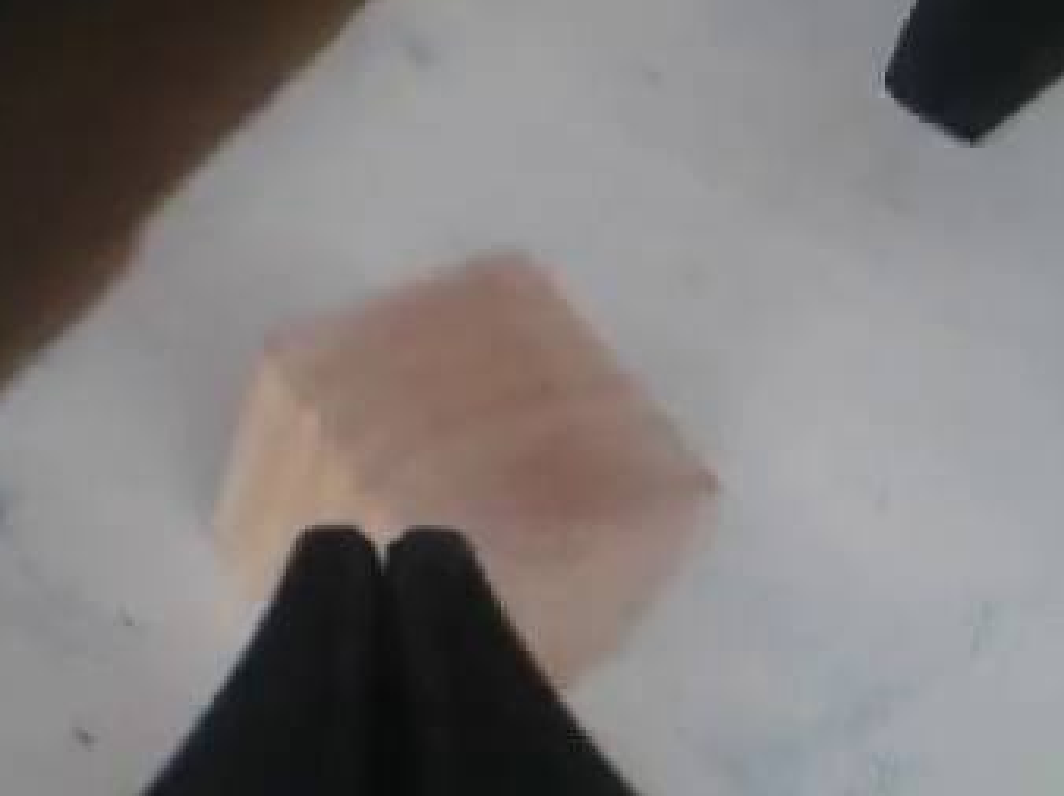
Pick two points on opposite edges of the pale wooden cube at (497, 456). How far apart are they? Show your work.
True size: about 8.1 cm
Edge pixels: (252, 388), (707, 515)
Apparent size = sqrt((707 - 252)^2 + (515 - 388)^2) = 472 px
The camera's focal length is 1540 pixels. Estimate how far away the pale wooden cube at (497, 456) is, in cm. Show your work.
Distance from the camera = focal length * true size / apparent size = 1540 * 8.1 / 472 = 26.4 cm
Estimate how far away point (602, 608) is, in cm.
28.0
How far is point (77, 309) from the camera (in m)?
0.342
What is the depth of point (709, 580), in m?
0.324
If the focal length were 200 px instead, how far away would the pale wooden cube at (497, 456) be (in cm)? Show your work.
Distance from the camera = focal length * true size / apparent size = 200 * 8.1 / 472 = 3.4 cm
